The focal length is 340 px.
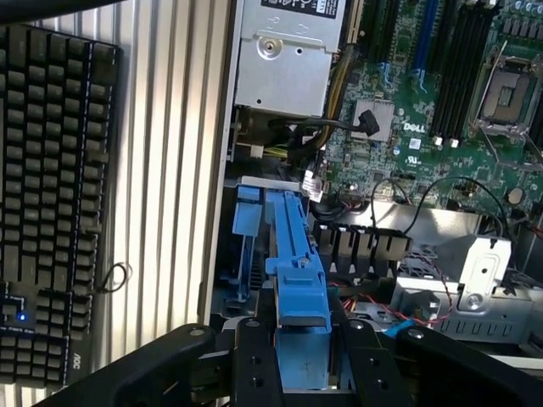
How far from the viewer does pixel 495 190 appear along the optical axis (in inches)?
16.66

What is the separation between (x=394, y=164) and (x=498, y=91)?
0.479ft

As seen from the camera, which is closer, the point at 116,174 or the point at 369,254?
the point at 369,254

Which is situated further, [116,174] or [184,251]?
[184,251]

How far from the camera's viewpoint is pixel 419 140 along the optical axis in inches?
15.74

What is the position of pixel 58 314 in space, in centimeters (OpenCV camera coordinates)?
(-26.7, 13.4, 41.3)

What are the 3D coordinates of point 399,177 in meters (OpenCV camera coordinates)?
(0.158, -0.037, 0.410)

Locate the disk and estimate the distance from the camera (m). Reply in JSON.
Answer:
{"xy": [299, 281], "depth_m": 0.129}

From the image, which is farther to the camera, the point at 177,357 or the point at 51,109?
the point at 51,109

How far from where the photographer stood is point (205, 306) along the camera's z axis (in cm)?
26.7

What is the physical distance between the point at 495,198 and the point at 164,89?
419 mm

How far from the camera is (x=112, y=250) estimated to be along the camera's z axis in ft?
1.423

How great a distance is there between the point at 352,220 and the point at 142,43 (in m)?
0.327

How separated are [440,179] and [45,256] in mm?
487

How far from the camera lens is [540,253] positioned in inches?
16.94

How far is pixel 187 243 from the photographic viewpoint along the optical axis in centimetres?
43.4

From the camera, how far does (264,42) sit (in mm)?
226

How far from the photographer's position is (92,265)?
16.09 inches
